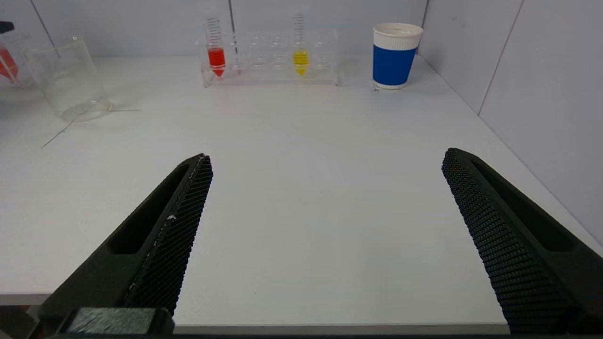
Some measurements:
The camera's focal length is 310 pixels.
Does this frame include the desk? Write 1 for yes and 0 for no. -> 1
Locate a tape measure and estimate the distance from the camera (mm). -> No tape measure in this image
